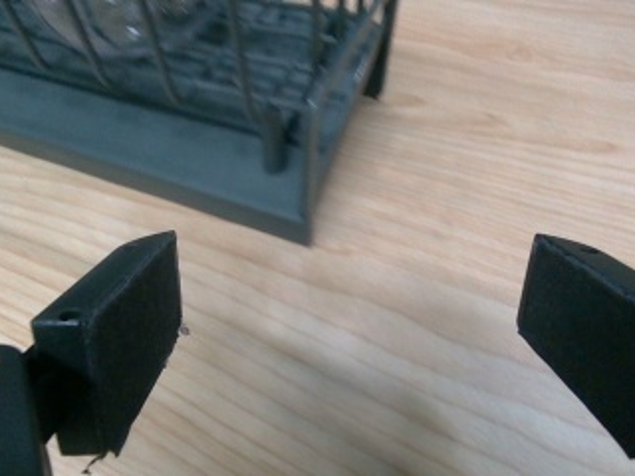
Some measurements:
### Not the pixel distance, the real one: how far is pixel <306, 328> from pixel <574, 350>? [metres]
Best guess: 0.081 metres.

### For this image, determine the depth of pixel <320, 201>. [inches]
Pixel <320, 201> sits about 6.9 inches away.

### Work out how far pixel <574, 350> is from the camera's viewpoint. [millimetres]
Somewhere near 81 millimetres.

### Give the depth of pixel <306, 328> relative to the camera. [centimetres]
Approximately 14.2 centimetres.

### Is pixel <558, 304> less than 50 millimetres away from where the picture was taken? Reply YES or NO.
NO

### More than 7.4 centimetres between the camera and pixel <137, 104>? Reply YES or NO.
YES

